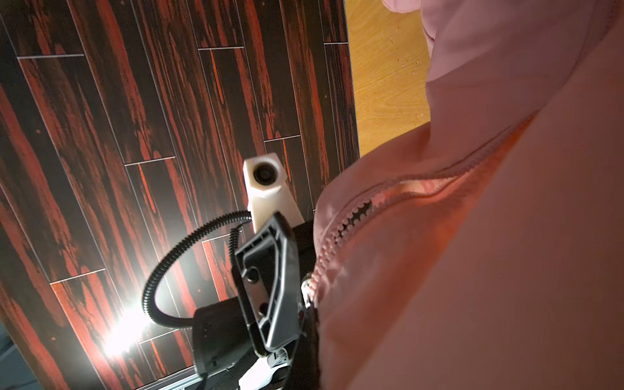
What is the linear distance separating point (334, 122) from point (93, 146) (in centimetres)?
61.3

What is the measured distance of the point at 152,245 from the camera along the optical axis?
0.581m

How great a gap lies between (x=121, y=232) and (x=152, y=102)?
12.44 inches

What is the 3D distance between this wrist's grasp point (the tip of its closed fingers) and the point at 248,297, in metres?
0.073

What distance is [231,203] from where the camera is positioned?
2.056ft

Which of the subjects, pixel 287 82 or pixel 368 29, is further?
pixel 287 82

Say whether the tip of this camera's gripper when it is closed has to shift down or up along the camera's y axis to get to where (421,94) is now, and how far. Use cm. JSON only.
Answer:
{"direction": "up", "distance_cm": 21.7}

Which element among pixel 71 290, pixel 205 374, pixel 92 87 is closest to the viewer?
pixel 205 374

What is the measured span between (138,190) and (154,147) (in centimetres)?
11.1

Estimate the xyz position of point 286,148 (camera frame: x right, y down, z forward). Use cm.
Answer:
(-9.1, -12.3, 65.1)

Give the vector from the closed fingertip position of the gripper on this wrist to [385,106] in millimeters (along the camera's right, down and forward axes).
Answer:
(157, -234, 402)

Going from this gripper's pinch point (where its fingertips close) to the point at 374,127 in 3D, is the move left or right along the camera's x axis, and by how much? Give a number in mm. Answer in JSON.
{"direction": "right", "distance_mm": 147}

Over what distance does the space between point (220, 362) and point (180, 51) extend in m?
0.622

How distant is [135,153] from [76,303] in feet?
1.276

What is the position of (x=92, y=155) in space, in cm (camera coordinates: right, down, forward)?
(-52.4, -8.1, 50.6)

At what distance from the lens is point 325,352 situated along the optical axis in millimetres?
64

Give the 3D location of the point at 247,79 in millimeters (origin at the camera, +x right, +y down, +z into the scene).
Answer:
(-187, -285, 583)

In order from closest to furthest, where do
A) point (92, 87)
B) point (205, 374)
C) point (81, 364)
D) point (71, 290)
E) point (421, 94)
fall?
point (205, 374)
point (421, 94)
point (92, 87)
point (71, 290)
point (81, 364)

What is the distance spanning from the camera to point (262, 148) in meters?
0.628

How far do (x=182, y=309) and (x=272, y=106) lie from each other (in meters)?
0.612

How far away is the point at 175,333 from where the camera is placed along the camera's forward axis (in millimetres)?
642

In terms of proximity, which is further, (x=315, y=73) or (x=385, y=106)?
(x=315, y=73)

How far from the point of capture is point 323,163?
2.294ft

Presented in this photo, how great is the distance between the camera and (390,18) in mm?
427

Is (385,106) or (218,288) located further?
(218,288)

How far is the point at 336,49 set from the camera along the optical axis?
0.648m

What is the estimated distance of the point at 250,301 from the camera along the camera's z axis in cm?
14.6
